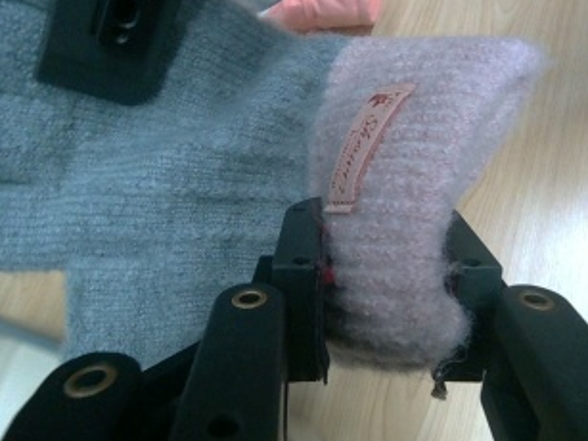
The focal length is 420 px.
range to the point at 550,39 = 266 mm
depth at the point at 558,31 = 266 mm
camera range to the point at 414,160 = 81 mm
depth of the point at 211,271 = 109 mm
